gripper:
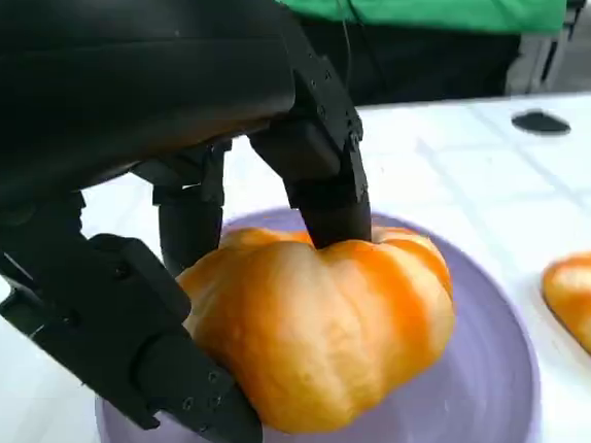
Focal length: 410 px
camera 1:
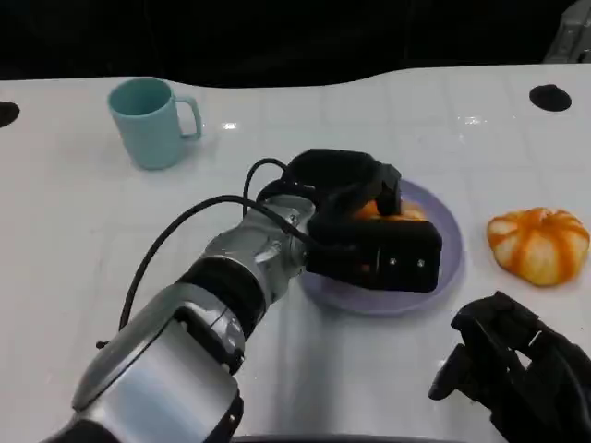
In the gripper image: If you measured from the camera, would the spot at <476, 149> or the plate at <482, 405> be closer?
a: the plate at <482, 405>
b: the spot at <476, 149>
a
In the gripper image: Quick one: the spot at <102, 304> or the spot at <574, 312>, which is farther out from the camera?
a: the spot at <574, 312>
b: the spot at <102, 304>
a
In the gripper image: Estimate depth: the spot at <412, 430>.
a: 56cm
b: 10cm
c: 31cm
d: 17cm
d
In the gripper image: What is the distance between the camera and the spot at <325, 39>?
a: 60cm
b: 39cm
a
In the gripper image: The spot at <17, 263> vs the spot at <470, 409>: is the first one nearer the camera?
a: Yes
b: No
a
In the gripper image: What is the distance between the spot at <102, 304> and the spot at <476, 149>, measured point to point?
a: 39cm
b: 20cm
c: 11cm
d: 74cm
a
